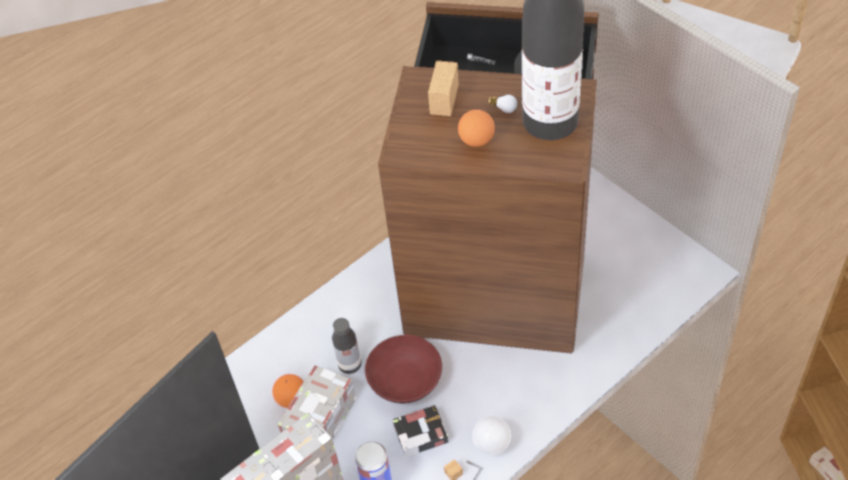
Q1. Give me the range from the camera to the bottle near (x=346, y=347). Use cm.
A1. 206 centimeters

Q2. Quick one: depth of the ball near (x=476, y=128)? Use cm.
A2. 176 centimeters

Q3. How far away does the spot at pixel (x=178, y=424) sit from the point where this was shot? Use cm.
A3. 171 centimeters

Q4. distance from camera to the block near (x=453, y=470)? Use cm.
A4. 197 centimeters

